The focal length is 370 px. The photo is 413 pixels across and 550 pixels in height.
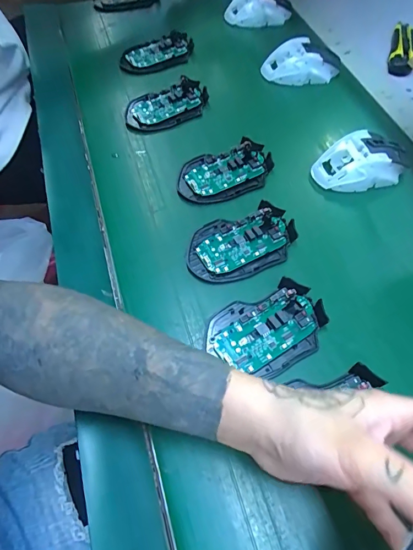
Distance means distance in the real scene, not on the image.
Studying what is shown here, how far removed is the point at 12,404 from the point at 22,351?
0.34 metres

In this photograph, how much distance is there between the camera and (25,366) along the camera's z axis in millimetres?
261

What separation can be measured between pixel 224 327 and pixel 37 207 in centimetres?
66.0

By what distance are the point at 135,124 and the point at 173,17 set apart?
1.190 feet

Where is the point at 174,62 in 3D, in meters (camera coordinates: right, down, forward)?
(-0.049, -0.323, 0.565)

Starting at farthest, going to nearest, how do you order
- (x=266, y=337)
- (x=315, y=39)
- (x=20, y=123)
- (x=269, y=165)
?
(x=20, y=123) > (x=315, y=39) > (x=269, y=165) > (x=266, y=337)

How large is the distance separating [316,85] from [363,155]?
19.0 cm

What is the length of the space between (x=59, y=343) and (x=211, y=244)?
18.1cm

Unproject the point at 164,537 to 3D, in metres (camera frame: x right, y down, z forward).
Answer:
(-0.030, 0.186, 0.263)

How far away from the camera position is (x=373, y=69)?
0.58m

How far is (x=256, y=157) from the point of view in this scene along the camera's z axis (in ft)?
1.46

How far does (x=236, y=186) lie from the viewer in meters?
0.43

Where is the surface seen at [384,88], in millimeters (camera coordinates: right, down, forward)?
(257, -270, 539)

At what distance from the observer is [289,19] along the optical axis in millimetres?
637

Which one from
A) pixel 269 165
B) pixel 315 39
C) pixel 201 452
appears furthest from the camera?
pixel 315 39

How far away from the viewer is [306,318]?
33.5cm

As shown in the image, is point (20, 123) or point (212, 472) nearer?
point (212, 472)

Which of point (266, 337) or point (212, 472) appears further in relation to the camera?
point (266, 337)

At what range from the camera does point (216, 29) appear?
0.66 meters

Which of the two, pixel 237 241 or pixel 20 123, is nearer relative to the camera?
pixel 237 241

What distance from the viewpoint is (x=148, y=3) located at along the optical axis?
668 mm

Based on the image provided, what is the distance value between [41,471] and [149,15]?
0.74 meters

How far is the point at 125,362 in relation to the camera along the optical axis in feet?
0.83
